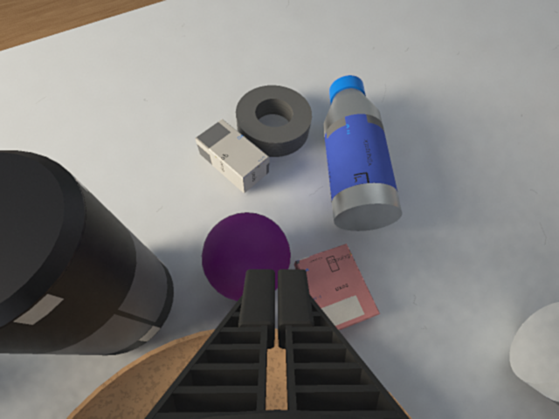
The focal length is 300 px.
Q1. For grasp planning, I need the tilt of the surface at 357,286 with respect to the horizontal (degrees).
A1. 0

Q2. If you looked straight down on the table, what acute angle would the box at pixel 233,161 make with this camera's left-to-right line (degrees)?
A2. 43

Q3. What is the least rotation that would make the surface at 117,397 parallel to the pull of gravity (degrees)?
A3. 58

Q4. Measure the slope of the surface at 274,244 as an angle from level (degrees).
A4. 38

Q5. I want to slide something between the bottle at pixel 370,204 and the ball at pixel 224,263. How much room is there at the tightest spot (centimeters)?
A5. 4

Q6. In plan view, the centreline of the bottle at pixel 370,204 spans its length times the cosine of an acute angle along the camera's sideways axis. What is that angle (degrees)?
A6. 89

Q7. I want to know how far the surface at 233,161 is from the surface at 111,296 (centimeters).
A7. 13

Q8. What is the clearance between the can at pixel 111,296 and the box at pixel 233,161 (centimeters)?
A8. 8

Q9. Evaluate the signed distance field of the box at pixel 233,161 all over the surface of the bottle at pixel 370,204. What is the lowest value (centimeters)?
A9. 4

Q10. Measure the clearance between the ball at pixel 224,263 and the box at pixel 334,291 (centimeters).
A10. 1

